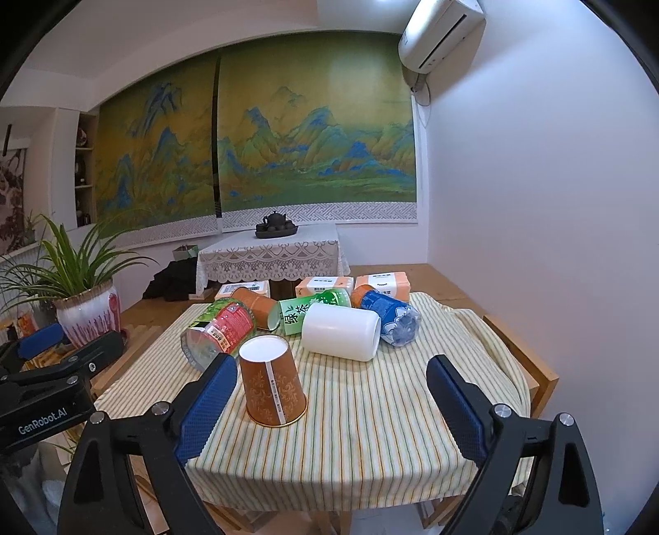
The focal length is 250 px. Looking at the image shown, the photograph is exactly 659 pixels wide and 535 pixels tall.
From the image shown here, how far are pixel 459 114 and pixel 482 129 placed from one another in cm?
27.5

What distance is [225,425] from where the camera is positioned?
237 millimetres

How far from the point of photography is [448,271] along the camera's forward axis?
1535 mm

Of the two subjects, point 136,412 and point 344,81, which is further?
point 344,81

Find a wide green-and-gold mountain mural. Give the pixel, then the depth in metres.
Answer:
(255,148), 1.606 metres

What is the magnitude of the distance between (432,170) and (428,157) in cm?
13.7

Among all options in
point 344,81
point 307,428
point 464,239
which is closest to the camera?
point 307,428

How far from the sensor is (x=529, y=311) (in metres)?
0.772

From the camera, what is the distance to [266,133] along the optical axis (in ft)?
5.145

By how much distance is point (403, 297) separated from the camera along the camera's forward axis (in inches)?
19.30

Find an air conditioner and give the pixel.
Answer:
[440, 32]

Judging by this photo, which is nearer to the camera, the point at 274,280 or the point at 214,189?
the point at 274,280

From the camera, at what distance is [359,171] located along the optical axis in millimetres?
1693

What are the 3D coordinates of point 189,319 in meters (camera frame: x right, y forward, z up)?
(-0.307, 0.486, -0.076)

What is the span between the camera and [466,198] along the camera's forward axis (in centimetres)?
122.0

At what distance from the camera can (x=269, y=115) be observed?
4.976 ft

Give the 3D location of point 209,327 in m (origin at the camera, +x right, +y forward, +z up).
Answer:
(-0.159, 0.302, -0.056)

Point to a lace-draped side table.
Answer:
[270,255]

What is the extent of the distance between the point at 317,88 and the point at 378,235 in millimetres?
1236

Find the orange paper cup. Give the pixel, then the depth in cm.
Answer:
[272, 380], 22.6 cm

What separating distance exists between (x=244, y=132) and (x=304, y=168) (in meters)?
0.551
